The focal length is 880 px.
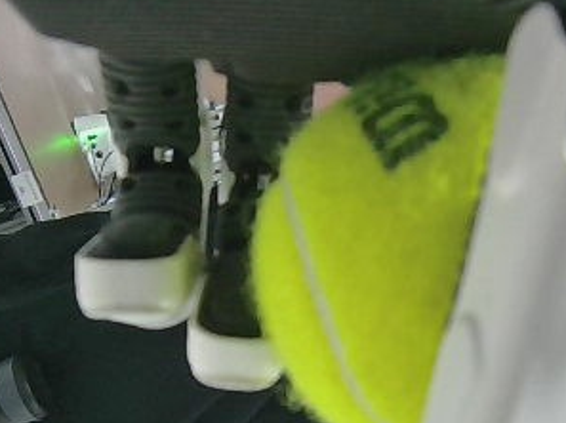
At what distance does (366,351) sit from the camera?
0.343ft

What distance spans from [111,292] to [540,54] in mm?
110

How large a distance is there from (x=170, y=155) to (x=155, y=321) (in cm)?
3.3

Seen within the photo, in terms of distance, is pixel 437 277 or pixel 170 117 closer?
pixel 437 277

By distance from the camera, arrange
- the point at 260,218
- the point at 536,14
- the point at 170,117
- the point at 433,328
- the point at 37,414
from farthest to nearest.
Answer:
the point at 37,414 → the point at 170,117 → the point at 260,218 → the point at 433,328 → the point at 536,14

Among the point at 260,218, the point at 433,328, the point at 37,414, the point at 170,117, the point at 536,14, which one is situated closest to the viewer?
the point at 536,14

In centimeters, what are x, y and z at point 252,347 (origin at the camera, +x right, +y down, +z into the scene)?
(-0.6, 2.6, 16.4)

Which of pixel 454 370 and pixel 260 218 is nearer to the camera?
pixel 454 370

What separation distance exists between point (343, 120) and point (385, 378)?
0.03m

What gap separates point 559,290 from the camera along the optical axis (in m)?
0.08

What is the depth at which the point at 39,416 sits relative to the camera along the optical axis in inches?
38.46

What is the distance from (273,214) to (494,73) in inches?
1.39

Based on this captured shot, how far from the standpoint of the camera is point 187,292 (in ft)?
0.57

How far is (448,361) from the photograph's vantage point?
0.297 feet

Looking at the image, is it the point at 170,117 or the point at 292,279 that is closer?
the point at 292,279

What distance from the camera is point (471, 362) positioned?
0.287 ft

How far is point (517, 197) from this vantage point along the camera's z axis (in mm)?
82

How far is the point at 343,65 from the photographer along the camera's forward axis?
0.345 ft

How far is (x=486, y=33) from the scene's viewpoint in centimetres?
9.8

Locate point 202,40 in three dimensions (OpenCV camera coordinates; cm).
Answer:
(-0.9, -1.9, 10.3)

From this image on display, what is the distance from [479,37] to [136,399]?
3.422 ft

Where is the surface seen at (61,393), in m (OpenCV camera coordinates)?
(-0.278, 0.228, 1.090)
